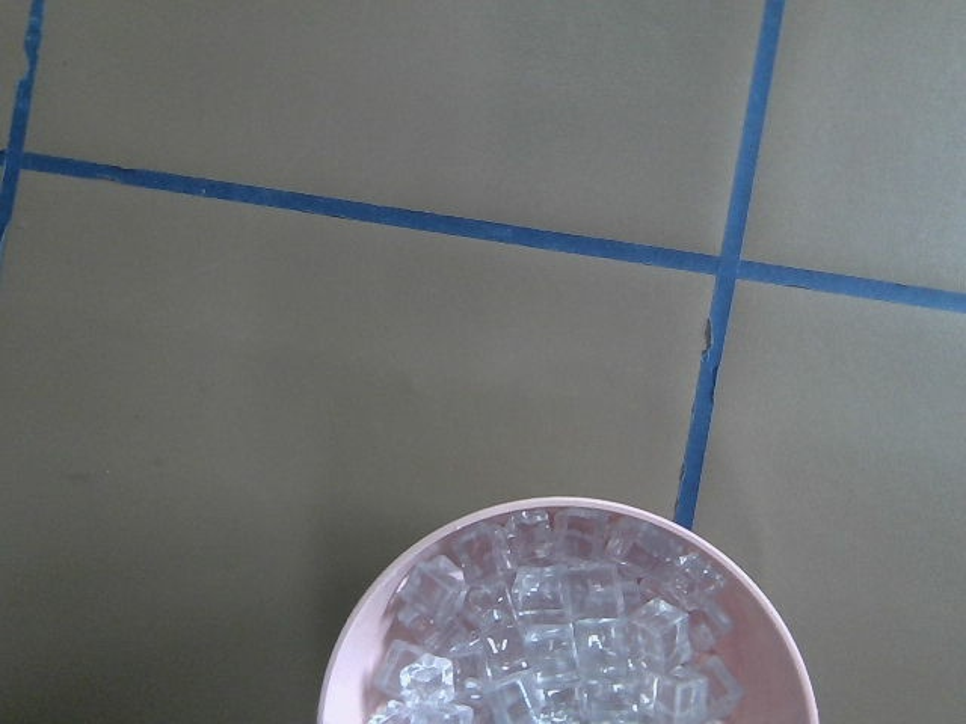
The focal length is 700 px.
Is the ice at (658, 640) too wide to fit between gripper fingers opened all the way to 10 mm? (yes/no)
yes

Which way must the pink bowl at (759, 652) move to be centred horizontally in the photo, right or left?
left

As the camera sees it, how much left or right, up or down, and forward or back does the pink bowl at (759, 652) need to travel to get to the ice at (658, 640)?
left: 41 mm / up: 1 mm / forward: 11 mm

